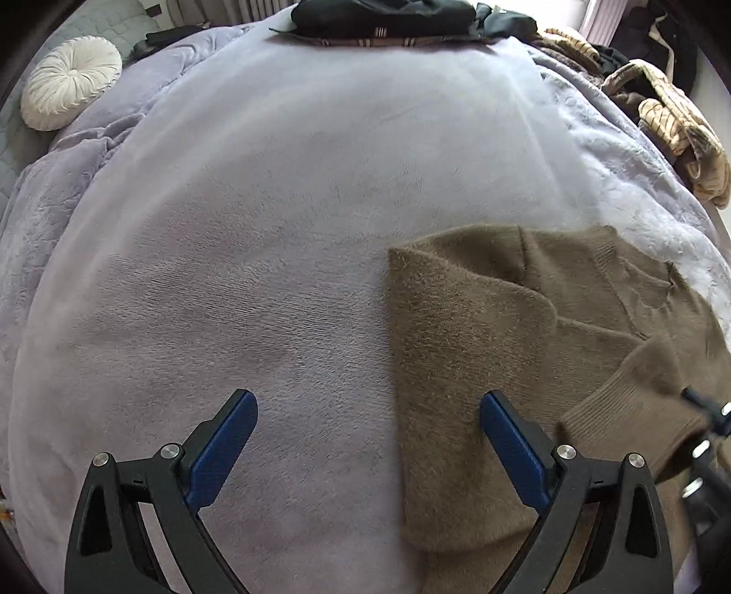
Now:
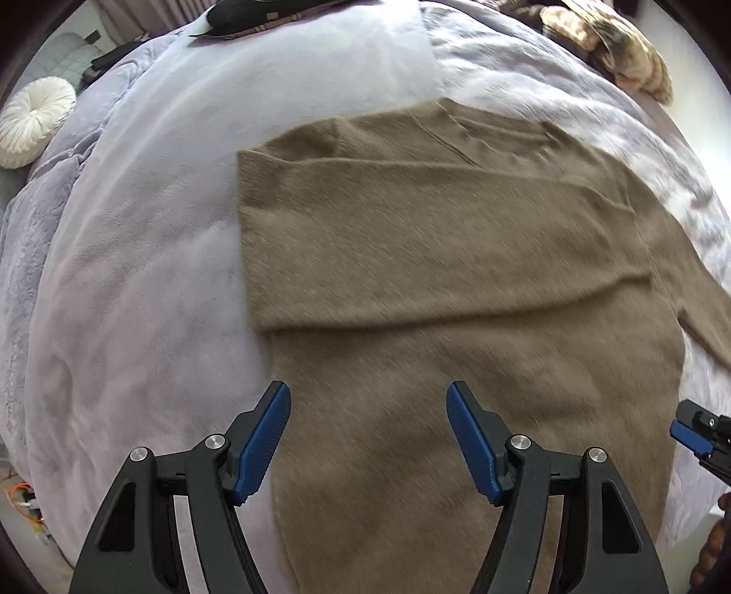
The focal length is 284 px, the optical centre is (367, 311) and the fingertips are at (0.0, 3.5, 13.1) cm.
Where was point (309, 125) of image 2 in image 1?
[493, 232]
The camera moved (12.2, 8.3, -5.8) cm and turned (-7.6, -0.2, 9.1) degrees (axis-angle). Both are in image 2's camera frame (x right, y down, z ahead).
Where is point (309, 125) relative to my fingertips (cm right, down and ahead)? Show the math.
Same point in image 1: (493, 232)
Lens distortion: too large to triangulate
Depth ≈ 21.2 cm
Right of the camera ≈ -5.3 cm
Down from the camera ≈ -16.7 cm
From the fingertips = (right, down, depth) - fingertips = (-5.3, -16.7, 21.2) - (0.0, 3.5, 13.1) = (-5.3, -20.2, 8.1) cm
If I closed now, would that point be between the fingertips? no
